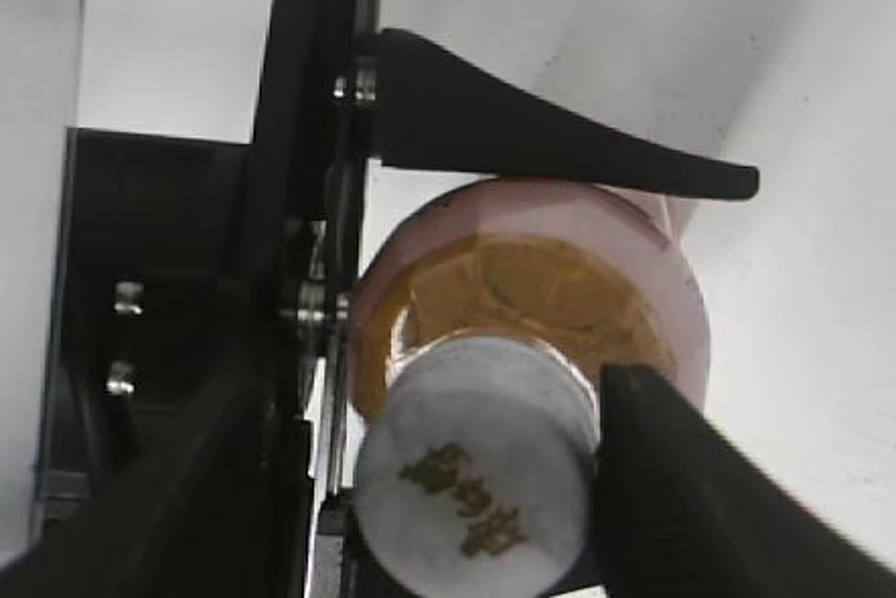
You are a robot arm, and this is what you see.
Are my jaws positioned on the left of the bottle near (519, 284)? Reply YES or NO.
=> YES.
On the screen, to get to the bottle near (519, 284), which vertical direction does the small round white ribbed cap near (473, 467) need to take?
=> up
